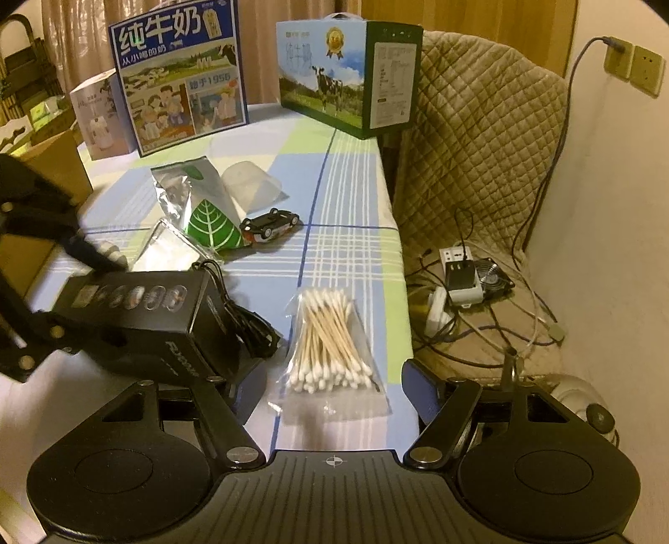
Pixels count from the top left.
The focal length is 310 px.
Prompt: What's the camera's distance to the surface at (446, 220)? Round it. Say it as you would aloud.
Response: seventy-three centimetres

Prompt: Depth difference? the surface at (223, 219) vs. the surface at (138, 388). Round it. Say it as you would aloud.
Response: twenty-three centimetres

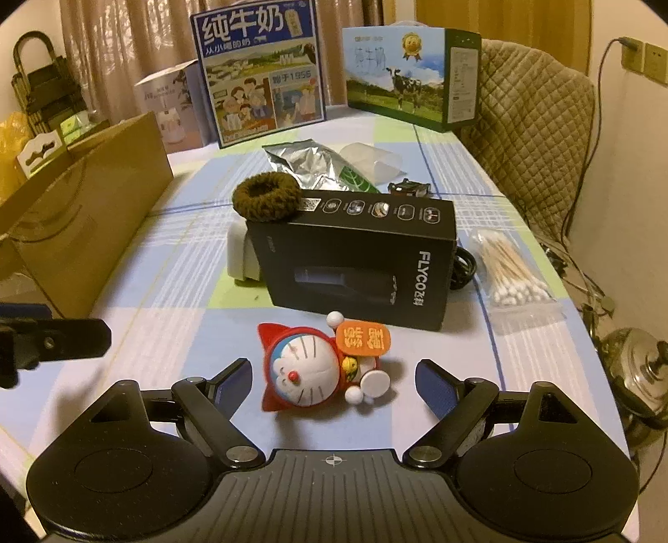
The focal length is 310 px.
Prompt: What's the camera's distance to the surface at (501, 350)? Round it. Say it as you would aloud.
Response: nineteen centimetres

Prompt: Depth difference? the surface at (186, 133) vs. the surface at (401, 261). Round it. Say it as you would aloud.
Response: thirty-five centimetres

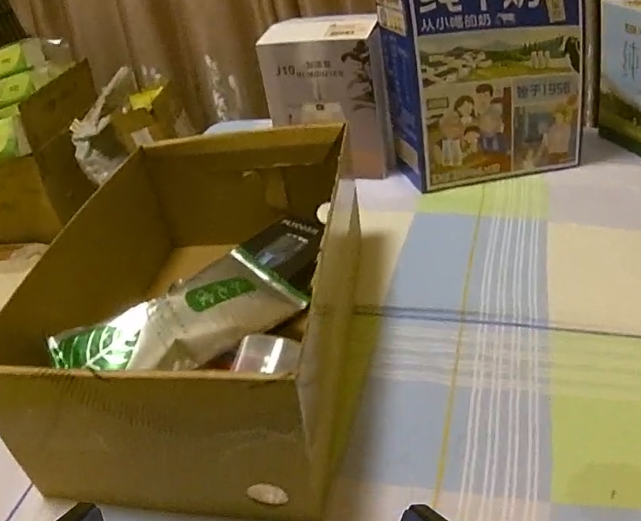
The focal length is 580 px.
Prompt: What's the camera's distance to the surface at (379, 89)? Round it. Say it as you would aloud.
Response: sixty-six centimetres

Prompt: Depth difference? the surface at (594, 136) vs. the surface at (182, 454). Round it. Say it as you would aloud.
Response: forty-six centimetres

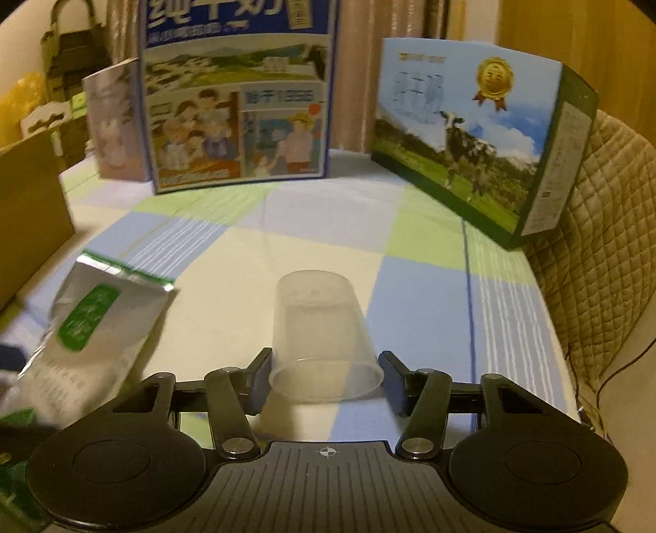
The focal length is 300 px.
Prompt: What's the camera's distance to the surface at (258, 76)? Round it. Say it as you would aloud.
Response: twenty-seven centimetres

Prompt: Depth difference? the surface at (482, 260) vs. the surface at (444, 409). Round it. Say it as you would aloud.
Response: nineteen centimetres

